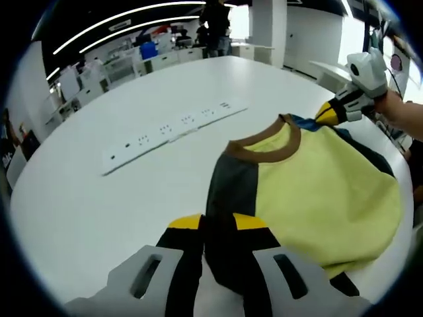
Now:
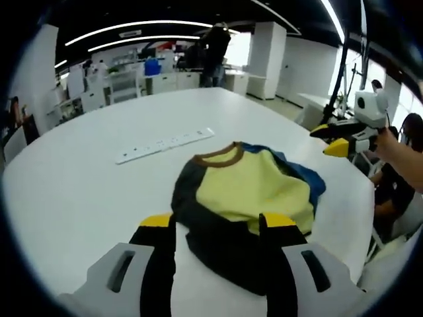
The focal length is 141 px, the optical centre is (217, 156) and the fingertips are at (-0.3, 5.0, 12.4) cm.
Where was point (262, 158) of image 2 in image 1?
[330, 138]
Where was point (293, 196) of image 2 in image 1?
[389, 202]
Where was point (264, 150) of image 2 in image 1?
[325, 127]
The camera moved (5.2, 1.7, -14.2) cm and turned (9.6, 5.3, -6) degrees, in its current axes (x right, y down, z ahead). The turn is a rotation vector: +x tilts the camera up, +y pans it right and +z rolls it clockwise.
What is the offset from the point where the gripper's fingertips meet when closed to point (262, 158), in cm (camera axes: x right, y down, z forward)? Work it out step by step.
Match in image 1: (330, 138)
Lens distortion: too large to triangulate
Depth by eye: about 32.1 cm
Right of the camera: about 10.8 cm
Down from the camera: about 0.4 cm
Offset = (right, down, depth) - fingertips = (10.8, 0.4, 32.1) - (-0.3, 5.0, 12.4) = (11.1, -4.6, 19.7) cm
Between the fingers? no
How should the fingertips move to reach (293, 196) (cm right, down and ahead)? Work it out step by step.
Match in image 1: (389, 202)
Lens distortion: too large to triangulate
Depth by eye: about 20.1 cm
Right of the camera: about 12.7 cm
Down from the camera: about 6.6 cm
Offset = (right, down, depth) - fingertips = (12.7, 6.6, 20.1) - (-0.3, 5.0, 12.4) = (13.0, 1.6, 7.7) cm
Between the fingers? no
